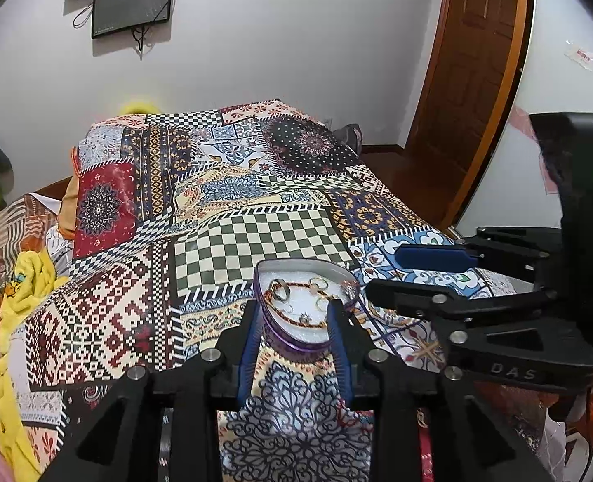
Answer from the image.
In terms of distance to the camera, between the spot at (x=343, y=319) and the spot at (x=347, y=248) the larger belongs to the spot at (x=347, y=248).
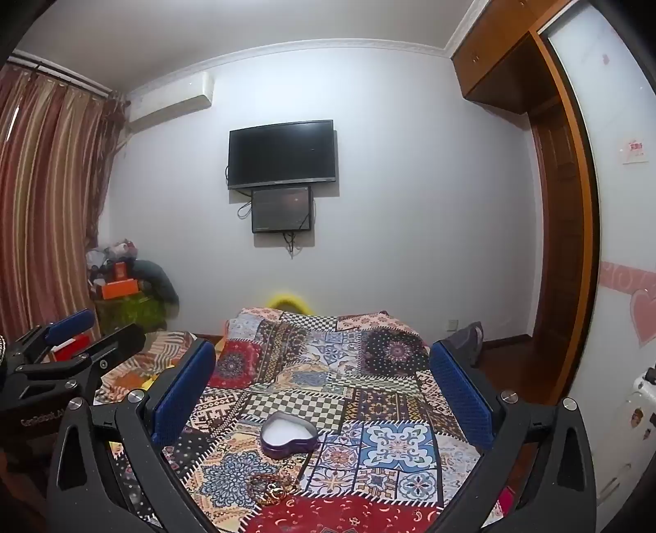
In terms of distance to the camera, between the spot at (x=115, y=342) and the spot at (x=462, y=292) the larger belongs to the spot at (x=462, y=292).
